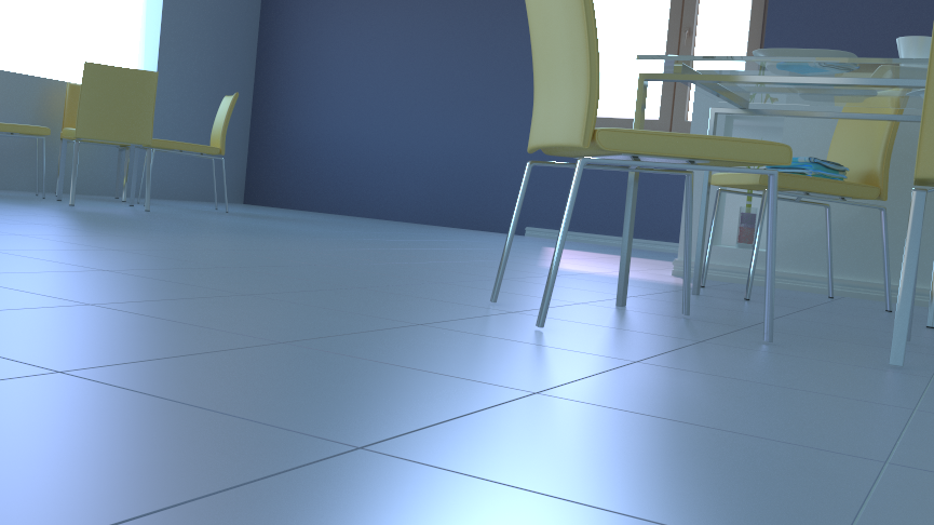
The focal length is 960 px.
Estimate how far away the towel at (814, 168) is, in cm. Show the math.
Endpoints: (773, 167), (845, 174)
Actual span ≈ 22.7 cm
Apparent span = √((845 - 773)² + (174 - 167)²) = 72 px
Distance = focal length · actual span / apparent span = 960 · 22.7 / 72 = 302.7 cm
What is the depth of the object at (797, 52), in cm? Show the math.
Endpoints: (752, 52), (855, 54)
Actual span ≈ 23.4 cm
Apparent span = √((855 - 752)² + (54 - 52)²) = 103 px
Distance = focal length · actual span / apparent span = 960 · 23.4 / 103 = 218.1 cm
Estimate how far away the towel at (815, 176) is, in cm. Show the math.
Endpoints: (793, 174), (845, 179)
Actual span ≈ 16.4 cm
Apparent span = √((845 - 793)² + (179 - 174)²) = 52 px
Distance = focal length · actual span / apparent span = 960 · 16.4 / 52 = 302.8 cm
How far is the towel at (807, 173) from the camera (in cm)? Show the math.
Endpoints: (777, 171), (845, 176)
Actual span ≈ 21.5 cm
Apparent span = √((845 - 777)² + (176 - 171)²) = 68 px
Distance = focal length · actual span / apparent span = 960 · 21.5 / 68 = 303.5 cm
